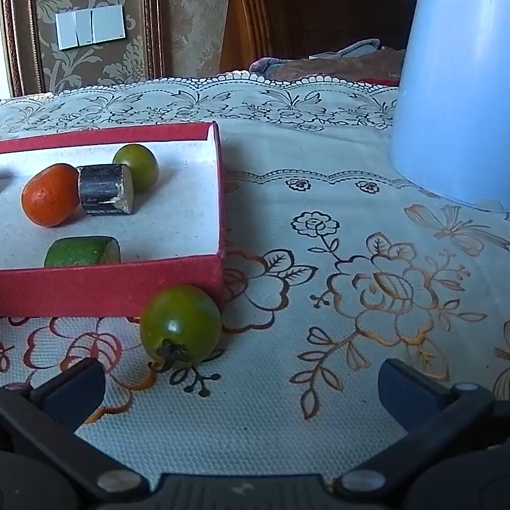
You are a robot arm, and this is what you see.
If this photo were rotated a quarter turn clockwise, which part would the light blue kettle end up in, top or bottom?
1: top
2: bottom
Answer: 2
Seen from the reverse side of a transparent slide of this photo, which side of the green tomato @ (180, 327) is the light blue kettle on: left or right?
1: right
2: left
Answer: 2
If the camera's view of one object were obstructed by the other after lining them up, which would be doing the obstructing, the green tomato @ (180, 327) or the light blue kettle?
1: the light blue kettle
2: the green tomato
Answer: 2
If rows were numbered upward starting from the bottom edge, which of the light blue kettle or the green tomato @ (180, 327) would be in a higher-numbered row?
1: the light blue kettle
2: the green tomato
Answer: 1
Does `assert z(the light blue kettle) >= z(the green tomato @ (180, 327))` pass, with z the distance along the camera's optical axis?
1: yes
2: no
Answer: 1
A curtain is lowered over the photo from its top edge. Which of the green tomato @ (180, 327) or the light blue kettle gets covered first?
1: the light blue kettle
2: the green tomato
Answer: 1
